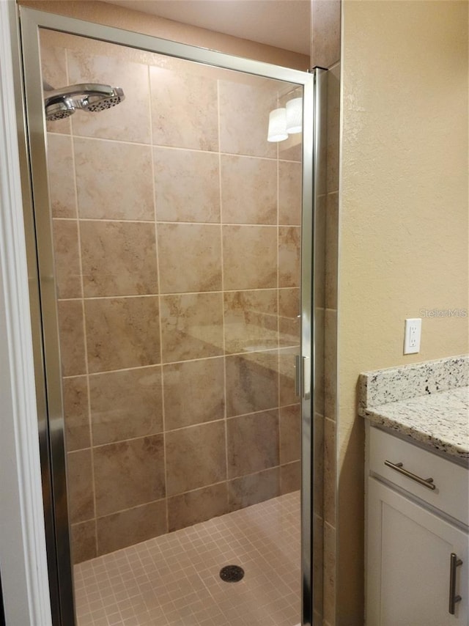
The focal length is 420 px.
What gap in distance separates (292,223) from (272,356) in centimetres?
62

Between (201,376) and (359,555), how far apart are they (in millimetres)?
983

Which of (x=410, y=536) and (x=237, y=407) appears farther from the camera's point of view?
(x=237, y=407)

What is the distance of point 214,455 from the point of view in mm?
2076

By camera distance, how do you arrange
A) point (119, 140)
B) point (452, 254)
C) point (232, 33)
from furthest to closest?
point (232, 33), point (119, 140), point (452, 254)

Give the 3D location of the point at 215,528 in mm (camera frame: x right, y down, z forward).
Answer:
(-91, 1050, 2027)

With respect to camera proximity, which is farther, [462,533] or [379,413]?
[379,413]

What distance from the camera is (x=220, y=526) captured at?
204 cm

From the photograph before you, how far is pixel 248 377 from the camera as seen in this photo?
2.04 meters

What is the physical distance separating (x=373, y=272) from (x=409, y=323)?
0.24 meters

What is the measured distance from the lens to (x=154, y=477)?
197 centimetres

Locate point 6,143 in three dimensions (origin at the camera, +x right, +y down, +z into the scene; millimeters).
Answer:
(-389, -289, 709)

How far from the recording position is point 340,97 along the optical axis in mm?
1197

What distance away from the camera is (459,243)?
4.82 ft

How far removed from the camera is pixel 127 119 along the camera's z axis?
1.71m

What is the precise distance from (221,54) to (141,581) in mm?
1951

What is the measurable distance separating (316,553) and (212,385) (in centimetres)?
87

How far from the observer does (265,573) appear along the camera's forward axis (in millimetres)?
1758

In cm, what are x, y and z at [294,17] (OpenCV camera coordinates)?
(28, -136, 192)

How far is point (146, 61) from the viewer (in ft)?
4.56

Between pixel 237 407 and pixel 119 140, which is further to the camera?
pixel 237 407

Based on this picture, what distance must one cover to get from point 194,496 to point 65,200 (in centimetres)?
148

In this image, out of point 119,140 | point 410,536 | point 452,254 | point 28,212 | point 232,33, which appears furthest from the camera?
point 232,33
